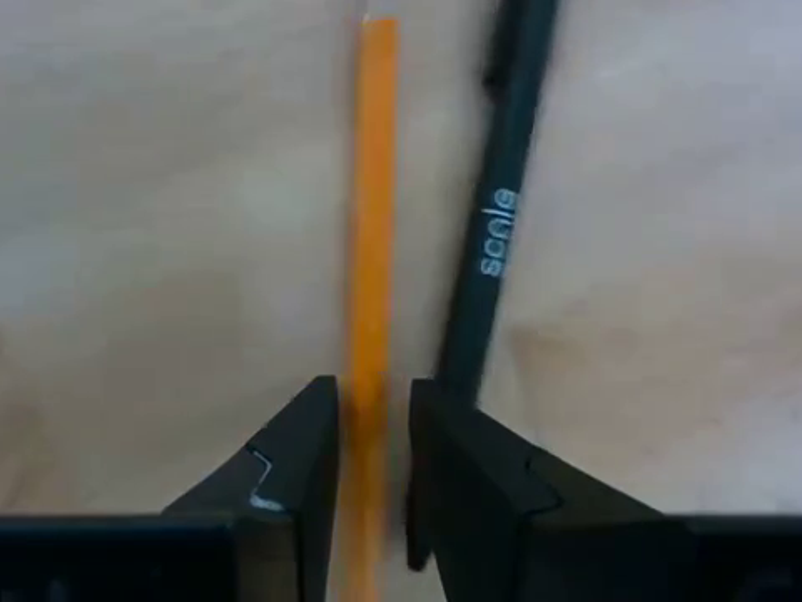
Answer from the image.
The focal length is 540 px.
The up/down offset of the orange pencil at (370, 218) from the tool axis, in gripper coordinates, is 4 cm up.
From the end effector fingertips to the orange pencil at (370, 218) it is 4 cm.
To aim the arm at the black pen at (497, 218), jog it 3 cm right and 3 cm up.
